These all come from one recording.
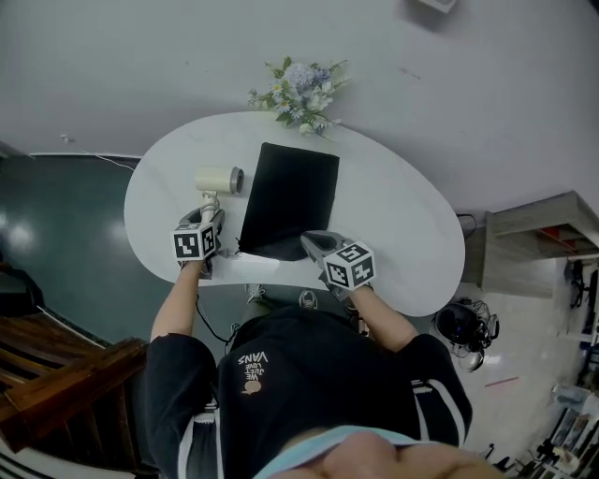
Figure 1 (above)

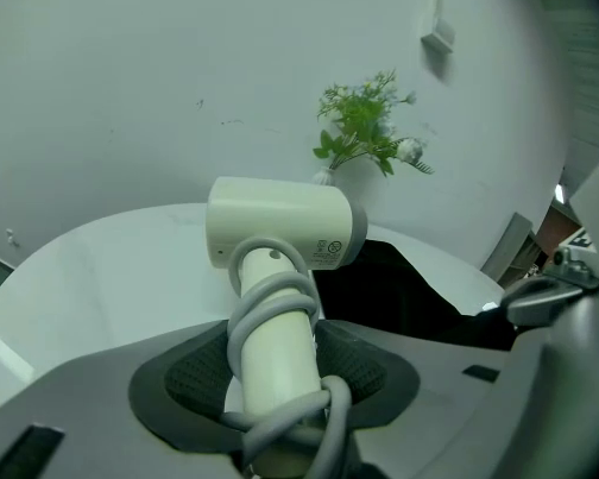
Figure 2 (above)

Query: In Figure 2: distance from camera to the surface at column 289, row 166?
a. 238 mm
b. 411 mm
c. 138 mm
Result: b. 411 mm
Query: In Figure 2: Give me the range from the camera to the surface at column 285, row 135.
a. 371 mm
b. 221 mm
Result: a. 371 mm
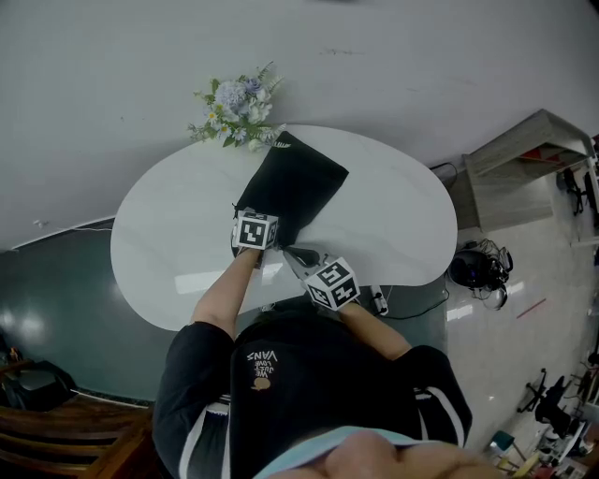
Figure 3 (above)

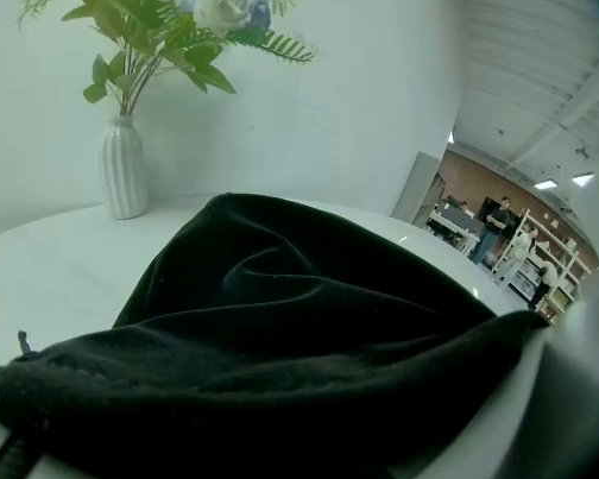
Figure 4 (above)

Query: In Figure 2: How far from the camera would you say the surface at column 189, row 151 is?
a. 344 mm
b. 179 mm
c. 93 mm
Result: a. 344 mm
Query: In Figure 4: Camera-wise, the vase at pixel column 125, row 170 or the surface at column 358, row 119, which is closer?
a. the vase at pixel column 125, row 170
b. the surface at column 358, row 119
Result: a. the vase at pixel column 125, row 170
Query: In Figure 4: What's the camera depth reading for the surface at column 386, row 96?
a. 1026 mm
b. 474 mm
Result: b. 474 mm
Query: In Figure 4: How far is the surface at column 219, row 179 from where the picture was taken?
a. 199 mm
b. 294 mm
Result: b. 294 mm
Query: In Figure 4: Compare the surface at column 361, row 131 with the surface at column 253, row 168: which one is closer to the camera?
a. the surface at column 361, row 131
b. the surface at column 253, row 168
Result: b. the surface at column 253, row 168
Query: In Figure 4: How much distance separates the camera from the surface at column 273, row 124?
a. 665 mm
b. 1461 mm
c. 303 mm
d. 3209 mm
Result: c. 303 mm
